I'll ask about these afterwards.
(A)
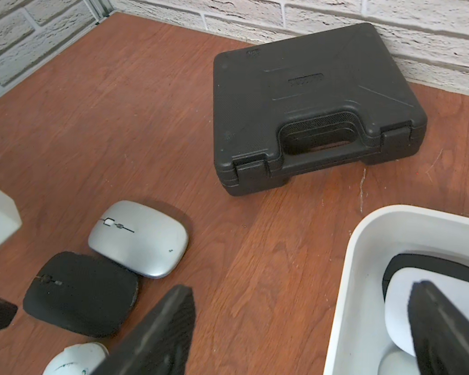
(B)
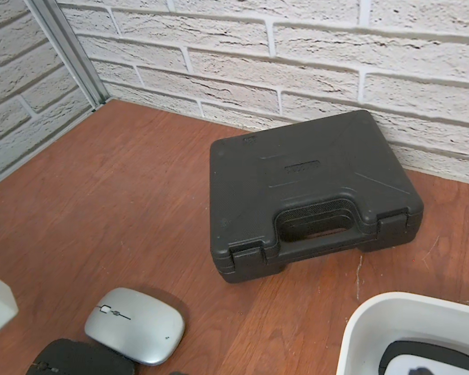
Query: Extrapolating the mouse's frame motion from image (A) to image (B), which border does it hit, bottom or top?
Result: bottom
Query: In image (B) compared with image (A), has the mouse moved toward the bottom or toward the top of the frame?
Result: toward the bottom
